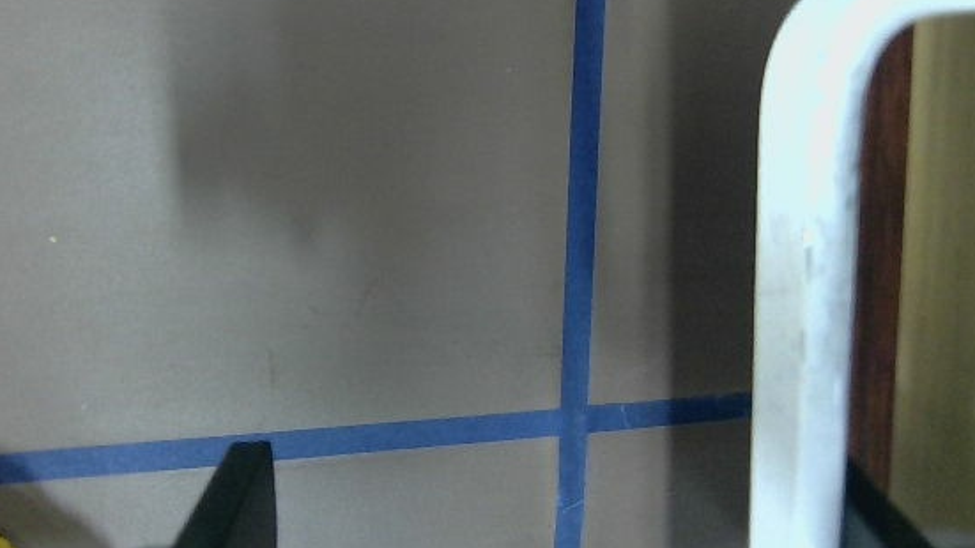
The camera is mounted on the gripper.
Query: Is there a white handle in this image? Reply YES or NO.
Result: YES
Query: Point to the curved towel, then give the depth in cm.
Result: I don't see the curved towel anywhere in the frame.
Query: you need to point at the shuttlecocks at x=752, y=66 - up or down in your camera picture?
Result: I can't find the shuttlecocks in this picture.
